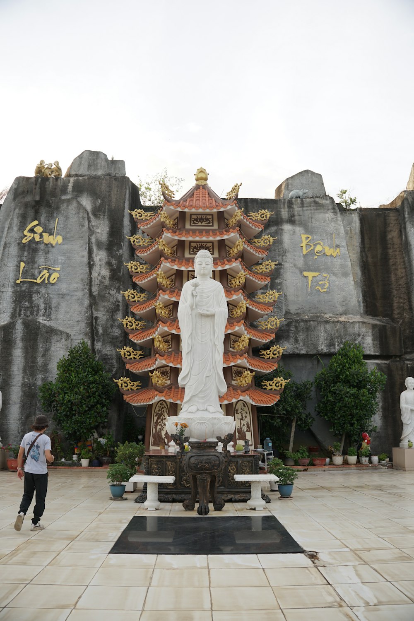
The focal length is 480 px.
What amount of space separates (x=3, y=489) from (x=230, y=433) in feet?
17.1

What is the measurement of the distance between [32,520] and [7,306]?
10.7 metres

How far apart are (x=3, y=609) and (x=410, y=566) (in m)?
3.77

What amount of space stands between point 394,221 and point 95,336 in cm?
1168

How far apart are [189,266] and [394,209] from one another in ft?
31.8

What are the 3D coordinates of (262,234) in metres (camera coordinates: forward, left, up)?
(17.31, -2.00, 2.77)

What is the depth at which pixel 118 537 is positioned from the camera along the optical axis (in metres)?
5.86

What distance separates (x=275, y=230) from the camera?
17484 mm

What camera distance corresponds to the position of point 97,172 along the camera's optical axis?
57.3 feet

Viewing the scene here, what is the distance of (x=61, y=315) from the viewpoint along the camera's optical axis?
1555 centimetres

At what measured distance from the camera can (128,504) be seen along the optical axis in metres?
8.30

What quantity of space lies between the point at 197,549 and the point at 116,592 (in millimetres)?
1399

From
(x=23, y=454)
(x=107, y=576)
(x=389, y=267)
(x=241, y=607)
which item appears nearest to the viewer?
(x=241, y=607)

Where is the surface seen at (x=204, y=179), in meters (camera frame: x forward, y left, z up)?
(14.30, 0.08, 3.91)

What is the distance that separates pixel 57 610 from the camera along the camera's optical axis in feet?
12.2

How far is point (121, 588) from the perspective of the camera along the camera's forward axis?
13.7 feet

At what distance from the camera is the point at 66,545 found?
555 cm

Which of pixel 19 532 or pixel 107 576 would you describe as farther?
pixel 19 532

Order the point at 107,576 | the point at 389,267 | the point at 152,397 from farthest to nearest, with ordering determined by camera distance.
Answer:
1. the point at 389,267
2. the point at 152,397
3. the point at 107,576

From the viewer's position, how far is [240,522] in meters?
6.66

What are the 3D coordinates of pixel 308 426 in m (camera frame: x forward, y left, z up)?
(14.61, -3.09, -3.54)

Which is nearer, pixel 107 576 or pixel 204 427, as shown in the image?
pixel 107 576
